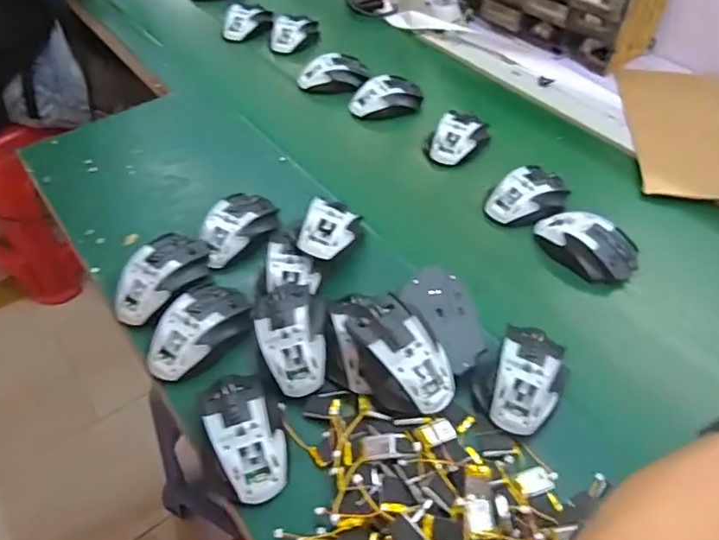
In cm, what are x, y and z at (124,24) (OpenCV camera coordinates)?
(-44.4, -46.4, 103.8)

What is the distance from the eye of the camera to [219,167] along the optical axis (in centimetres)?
79.8

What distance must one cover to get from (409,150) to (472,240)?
18.9cm

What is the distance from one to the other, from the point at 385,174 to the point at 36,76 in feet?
3.054

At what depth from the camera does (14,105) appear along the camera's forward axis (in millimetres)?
1247

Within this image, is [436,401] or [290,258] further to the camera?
[290,258]

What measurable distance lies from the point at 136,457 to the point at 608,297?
1022mm

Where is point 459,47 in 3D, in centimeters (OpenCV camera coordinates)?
(18.3, -41.1, 103.4)

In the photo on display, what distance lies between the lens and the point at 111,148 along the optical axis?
81.4 centimetres

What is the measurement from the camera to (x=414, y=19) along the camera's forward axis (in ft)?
3.515

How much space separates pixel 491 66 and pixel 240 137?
1.542ft

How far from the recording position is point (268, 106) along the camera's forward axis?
88.0 cm

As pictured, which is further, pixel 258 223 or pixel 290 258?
pixel 258 223

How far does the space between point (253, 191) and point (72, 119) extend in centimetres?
79.9

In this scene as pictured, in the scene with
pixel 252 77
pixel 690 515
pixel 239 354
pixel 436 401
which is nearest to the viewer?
pixel 690 515

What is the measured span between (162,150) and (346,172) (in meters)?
0.274

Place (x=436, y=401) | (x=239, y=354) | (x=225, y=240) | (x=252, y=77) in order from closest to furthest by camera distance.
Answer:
(x=436, y=401)
(x=239, y=354)
(x=225, y=240)
(x=252, y=77)

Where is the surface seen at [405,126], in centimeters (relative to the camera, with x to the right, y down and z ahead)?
(7.1, -22.2, 86.6)

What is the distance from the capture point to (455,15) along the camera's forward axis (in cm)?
108.6

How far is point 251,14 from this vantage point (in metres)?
1.044

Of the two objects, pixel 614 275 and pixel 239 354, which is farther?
pixel 614 275

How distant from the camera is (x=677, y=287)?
65.9cm

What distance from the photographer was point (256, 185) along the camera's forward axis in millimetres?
762
